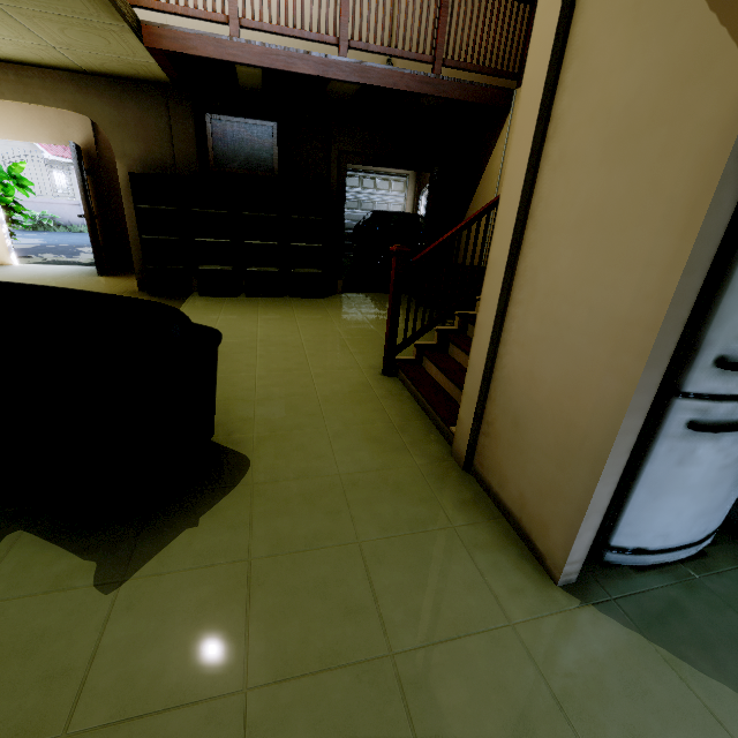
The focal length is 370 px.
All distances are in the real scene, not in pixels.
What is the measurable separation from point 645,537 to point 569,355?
0.96 m

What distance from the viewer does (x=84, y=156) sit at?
6660mm

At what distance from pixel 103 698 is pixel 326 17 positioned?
5.65 m

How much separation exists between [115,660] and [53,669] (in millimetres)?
184

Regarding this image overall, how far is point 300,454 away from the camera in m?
2.35

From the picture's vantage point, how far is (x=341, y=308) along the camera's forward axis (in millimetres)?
5801

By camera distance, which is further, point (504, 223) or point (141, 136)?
point (141, 136)

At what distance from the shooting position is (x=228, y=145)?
5.40 m

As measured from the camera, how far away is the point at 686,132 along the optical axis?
41.9 inches

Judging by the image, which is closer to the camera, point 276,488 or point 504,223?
point 504,223

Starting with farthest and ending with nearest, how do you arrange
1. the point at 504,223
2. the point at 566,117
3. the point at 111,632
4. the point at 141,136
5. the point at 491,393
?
1. the point at 141,136
2. the point at 491,393
3. the point at 504,223
4. the point at 566,117
5. the point at 111,632

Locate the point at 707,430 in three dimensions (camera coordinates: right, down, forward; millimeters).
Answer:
(1310, 239, 1428)

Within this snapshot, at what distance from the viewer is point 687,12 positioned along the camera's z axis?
3.44ft

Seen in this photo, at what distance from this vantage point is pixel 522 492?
1823mm

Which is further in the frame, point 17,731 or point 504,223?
point 504,223

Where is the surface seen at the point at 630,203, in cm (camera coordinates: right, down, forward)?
(87, -55, 124)

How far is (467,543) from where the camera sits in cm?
180

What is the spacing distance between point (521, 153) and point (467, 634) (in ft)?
6.69

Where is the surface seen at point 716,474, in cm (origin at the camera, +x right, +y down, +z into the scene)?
(150, 45, 159)

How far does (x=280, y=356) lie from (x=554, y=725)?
3283 millimetres

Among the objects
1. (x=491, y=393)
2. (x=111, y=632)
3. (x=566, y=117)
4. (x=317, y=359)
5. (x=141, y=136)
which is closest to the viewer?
(x=111, y=632)

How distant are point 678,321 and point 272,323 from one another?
4.32 metres

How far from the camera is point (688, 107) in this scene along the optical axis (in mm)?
1056
